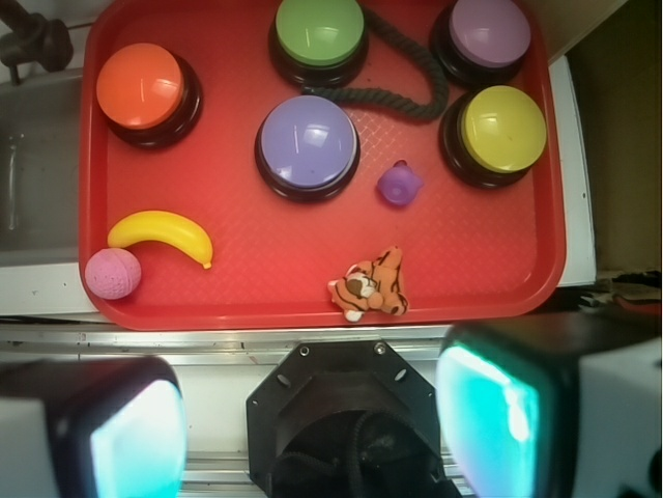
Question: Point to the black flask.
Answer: not visible

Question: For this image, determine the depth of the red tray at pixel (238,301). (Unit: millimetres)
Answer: 281 mm

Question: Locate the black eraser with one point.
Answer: black eraser not visible

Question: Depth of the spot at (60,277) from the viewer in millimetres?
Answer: 290 mm

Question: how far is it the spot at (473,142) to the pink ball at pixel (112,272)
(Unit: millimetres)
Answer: 291 mm

